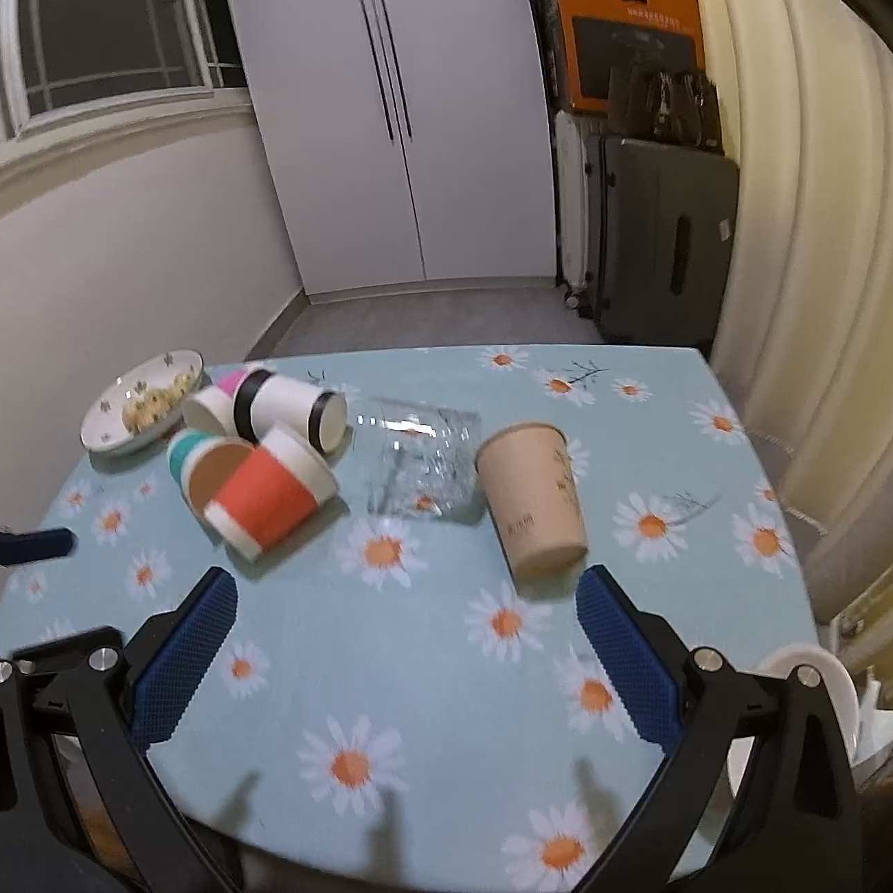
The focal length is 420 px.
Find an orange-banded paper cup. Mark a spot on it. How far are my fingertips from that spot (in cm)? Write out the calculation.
Where the fingertips would meet: pixel (406, 573), depth ≈ 12.9 cm
Orange-banded paper cup: pixel (284, 481), depth ≈ 29.5 cm
Forward = object depth − fingertip depth = 29.5 − 12.9 = 16.6 cm
Right of the fingertips ≈ -8.6 cm
Down from the fingertips ≈ -1.8 cm
Distance = √(forward² + right² + down²) = √(16.6² + (-8.6)² + (-1.8)²) = 18.8 cm
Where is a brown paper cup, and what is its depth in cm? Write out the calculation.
Position in the image: (525, 472)
Edge pixels: (490, 509), (576, 489)
Size in the image = √((576 − 490)² + (509 − 489)²) = 88 px
Physical size ≈ 5.7 cm
Distance from the camera = focal length × physical size / size in the image = 420 × 5.7 / 88 = 27.2 cm
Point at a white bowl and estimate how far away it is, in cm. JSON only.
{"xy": [105, 435], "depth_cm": 47.8}
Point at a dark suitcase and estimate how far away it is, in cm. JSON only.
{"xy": [662, 202], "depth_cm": 72.6}
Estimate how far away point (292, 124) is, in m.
1.11
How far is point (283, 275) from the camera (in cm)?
149.0
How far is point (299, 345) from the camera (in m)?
1.43
